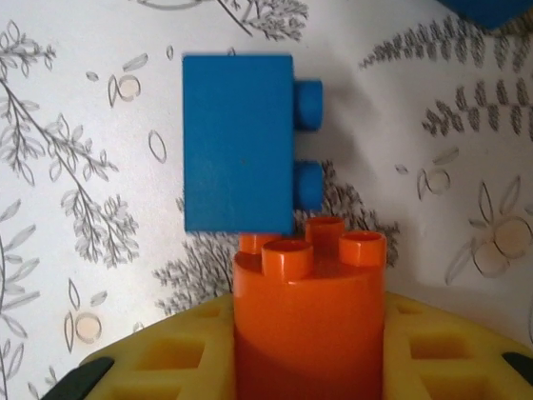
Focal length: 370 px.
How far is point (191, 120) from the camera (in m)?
0.07
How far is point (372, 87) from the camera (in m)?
0.09
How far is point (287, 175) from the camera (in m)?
0.07
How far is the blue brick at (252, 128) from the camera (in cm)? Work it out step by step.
Real size ≈ 3.1 cm
Edge pixels: (251, 232), (253, 54)
Apparent size = √((253 - 251)² + (232 - 54)²) = 178 px
Depth = focal length × real size / apparent size = 370 × 3.1 / 178 = 6.4 cm
